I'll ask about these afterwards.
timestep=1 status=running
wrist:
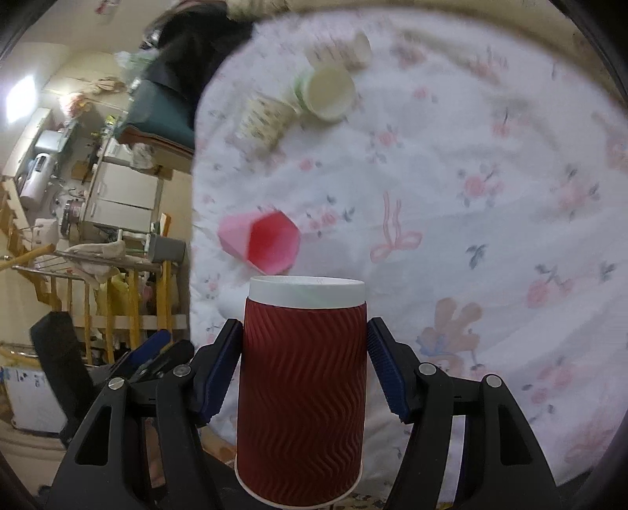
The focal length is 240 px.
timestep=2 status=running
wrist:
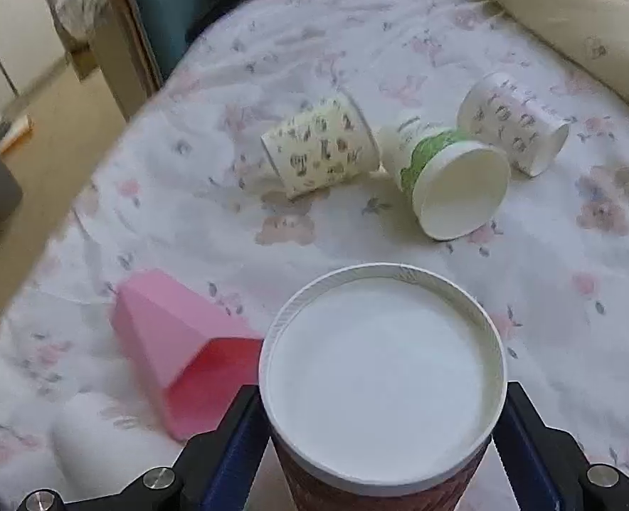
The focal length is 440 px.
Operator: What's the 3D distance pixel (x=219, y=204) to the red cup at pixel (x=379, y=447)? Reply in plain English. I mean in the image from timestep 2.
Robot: Around 29.1 cm.
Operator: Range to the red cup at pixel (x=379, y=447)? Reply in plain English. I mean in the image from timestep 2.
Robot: Maybe 8.5 cm.
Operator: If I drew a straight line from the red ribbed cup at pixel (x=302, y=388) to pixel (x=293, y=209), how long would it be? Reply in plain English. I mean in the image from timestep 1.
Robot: Around 22.3 cm.
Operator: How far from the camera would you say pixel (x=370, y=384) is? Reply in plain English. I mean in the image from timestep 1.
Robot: 19.2 cm.
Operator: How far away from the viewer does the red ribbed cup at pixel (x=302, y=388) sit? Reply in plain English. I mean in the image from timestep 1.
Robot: It's 9.4 cm away.
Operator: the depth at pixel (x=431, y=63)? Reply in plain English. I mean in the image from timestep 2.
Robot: The depth is 42.5 cm.
